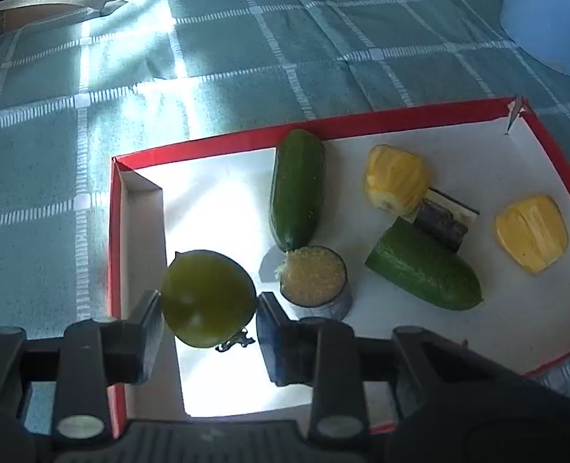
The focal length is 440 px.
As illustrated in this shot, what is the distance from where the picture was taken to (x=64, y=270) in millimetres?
253

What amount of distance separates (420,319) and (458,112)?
0.162 metres

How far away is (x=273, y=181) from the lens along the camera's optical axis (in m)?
0.293

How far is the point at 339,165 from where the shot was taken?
0.300 m

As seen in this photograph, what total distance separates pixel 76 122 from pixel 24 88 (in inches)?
3.44

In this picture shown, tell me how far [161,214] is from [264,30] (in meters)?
0.232

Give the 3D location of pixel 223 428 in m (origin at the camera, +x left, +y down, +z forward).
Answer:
(0.008, 0.031, 0.064)

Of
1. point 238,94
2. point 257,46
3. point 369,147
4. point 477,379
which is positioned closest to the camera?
point 477,379

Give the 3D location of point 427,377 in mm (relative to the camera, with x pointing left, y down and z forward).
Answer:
(-28, 28, 78)

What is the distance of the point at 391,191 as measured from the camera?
0.270 m

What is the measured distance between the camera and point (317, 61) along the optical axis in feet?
1.233

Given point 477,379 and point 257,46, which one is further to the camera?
point 257,46

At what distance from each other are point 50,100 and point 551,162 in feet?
1.347

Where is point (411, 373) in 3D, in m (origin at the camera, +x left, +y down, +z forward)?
(-0.025, 0.028, 0.081)

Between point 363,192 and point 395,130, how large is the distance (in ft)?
0.183

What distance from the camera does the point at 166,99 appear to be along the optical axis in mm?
340

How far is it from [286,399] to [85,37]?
1.273ft

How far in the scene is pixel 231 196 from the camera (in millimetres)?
286

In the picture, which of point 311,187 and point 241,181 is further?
point 241,181

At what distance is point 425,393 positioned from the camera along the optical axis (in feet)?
0.241

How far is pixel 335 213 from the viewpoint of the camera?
283 mm

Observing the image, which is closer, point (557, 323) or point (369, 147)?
point (557, 323)

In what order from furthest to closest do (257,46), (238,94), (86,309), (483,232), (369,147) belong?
(257,46), (238,94), (369,147), (483,232), (86,309)
